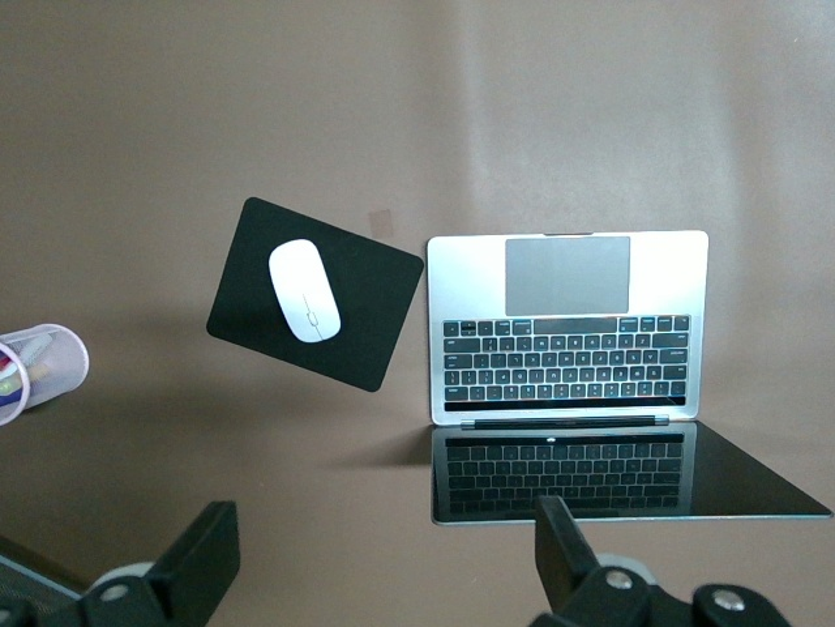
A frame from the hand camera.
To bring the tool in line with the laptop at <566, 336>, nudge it right.
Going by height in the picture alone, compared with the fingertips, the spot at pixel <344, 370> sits higher.
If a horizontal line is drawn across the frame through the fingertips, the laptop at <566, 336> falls above it.
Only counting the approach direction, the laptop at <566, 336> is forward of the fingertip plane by 39.4 centimeters.
